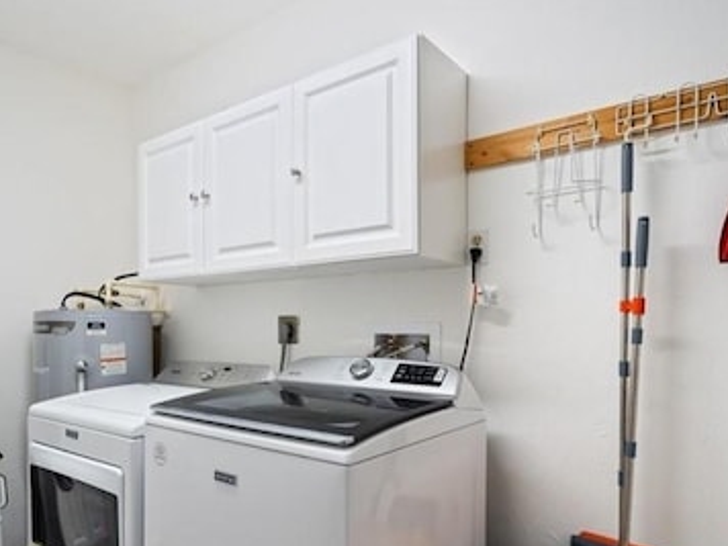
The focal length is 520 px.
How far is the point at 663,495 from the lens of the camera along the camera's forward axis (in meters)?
1.50

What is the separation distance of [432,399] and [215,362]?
127 cm

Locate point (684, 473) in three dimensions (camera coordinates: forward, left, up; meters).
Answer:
(1.49, -0.87, -0.56)

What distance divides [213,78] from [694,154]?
217cm

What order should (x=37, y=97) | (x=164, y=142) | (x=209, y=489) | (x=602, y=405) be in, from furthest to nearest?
(x=37, y=97)
(x=164, y=142)
(x=602, y=405)
(x=209, y=489)

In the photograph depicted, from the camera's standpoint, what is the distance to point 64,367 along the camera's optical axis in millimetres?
2296

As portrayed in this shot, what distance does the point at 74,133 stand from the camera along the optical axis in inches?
116

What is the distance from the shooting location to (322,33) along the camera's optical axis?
94.1 inches

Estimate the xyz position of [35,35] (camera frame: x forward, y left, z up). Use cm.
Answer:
(262, 165, 117)

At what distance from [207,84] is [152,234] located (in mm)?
913

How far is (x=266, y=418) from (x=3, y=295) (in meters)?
2.00

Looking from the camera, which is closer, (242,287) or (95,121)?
(242,287)

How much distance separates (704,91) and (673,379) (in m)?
0.78

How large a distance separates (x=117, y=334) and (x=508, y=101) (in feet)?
6.53

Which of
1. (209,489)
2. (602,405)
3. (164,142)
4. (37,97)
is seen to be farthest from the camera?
(37,97)

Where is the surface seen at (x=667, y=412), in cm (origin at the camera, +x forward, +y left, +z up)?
(153, -84, -40)

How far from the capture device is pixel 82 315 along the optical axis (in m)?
2.35

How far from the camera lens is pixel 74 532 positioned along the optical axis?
173cm

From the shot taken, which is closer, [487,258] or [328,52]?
[487,258]

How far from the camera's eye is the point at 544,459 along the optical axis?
169cm

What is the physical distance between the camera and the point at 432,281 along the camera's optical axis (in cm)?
198

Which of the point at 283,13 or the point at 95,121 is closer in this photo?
the point at 283,13

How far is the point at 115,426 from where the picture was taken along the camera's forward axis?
1618mm
